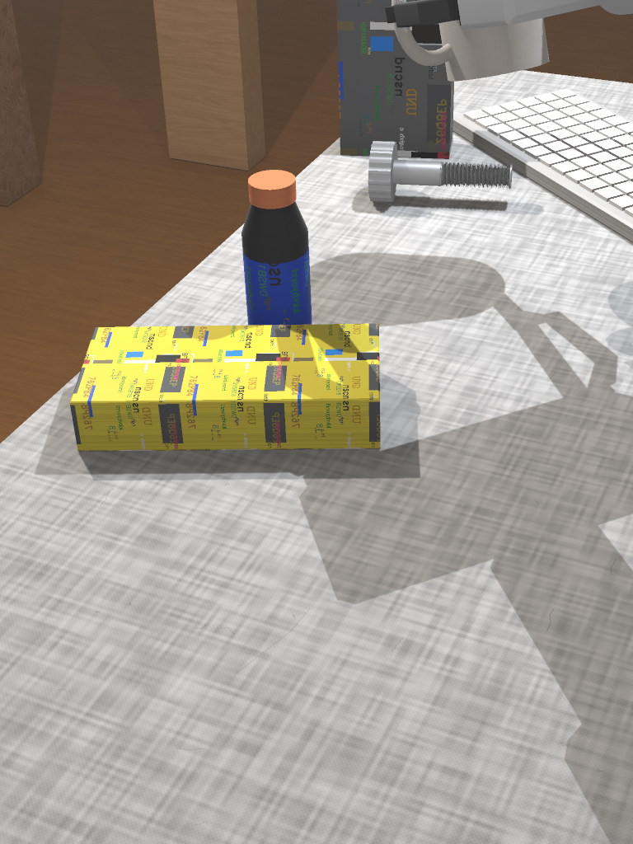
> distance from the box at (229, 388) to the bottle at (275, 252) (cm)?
10.4 cm
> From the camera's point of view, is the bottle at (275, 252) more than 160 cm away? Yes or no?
no
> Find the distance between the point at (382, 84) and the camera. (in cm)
110.5 cm
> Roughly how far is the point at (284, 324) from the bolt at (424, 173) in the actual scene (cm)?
25.0 cm
